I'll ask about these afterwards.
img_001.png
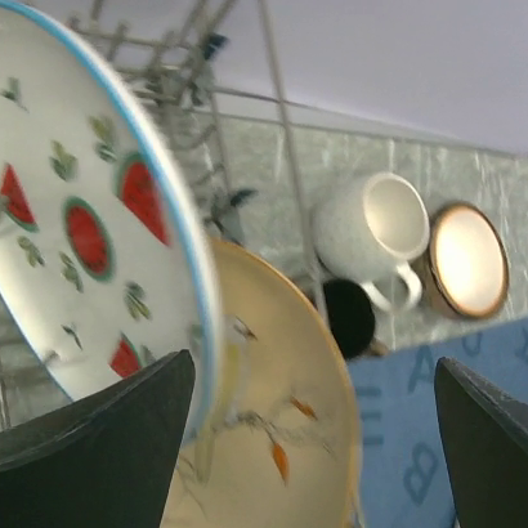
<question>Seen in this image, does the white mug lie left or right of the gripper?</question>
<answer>right</answer>
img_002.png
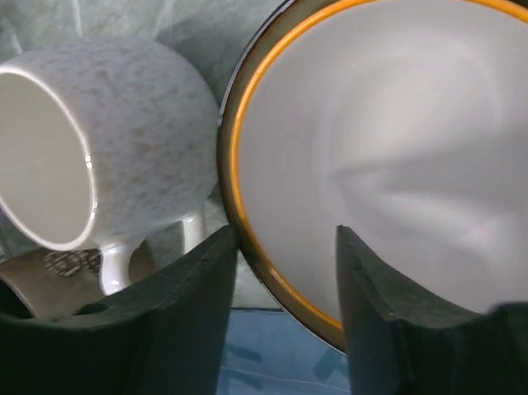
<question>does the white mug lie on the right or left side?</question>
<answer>left</answer>
